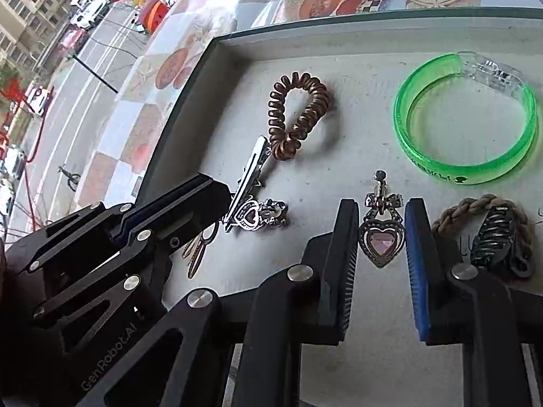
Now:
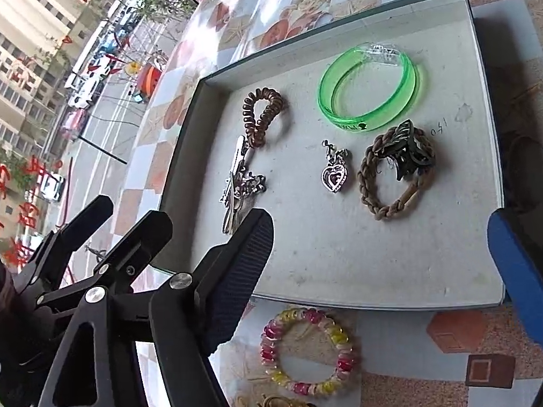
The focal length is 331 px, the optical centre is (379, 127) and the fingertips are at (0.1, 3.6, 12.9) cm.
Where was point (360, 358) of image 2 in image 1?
out of view
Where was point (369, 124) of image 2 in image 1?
[470, 178]
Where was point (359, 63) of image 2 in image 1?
[452, 75]
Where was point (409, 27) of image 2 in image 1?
[527, 46]
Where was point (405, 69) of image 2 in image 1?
[530, 112]
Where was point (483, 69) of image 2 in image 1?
out of view
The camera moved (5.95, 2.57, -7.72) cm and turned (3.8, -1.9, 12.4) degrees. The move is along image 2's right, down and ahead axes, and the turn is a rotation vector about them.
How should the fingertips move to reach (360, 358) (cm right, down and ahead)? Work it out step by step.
In image 1: out of view, so can't triangulate
Depth by eye: about 16.1 cm
Right of the camera: about -1.1 cm
Down from the camera: about 13.7 cm
From the fingertips = (right, down, depth) - fingertips = (-1.1, 13.7, 16.1) - (0.1, 3.6, 12.9) = (-1.2, 10.1, 3.2) cm
If I closed now, would that point be between the fingertips? no
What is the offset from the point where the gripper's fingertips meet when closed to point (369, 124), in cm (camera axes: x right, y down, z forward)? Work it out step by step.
In image 1: (470, 178)
Lens distortion: small
Corrected for the turn = (470, 178) rotated by (-3.8, 1.9, -12.4) degrees = (494, 179)
Parallax in x = 494 - 369 = 125 px
Pixels from centre = 494 - 379 = 115 px
Depth = (focal length * move right - pixels from centre * move ahead) / parallax = (331 * 5.95 - 115 * (-7.72)) / 125 = (1969.45 - (-887.8)) / 125 = 2857.25 / 125 = 22.9 cm
Right of the camera = (x - centre x) * depth / focal length = (369 - 379) * 22.9 / 331 = -0.7 cm
Down from the camera = (y - centre y) * depth / focal length = (124 - 127) * 22.9 / 331 = -0.2 cm
From the fingertips = (right, down, depth) - fingertips = (-0.7, -0.2, 22.9) - (0.1, 3.6, 12.9) = (-0.8, -3.8, 10.0) cm
If I closed now, would that point be between the fingertips? no
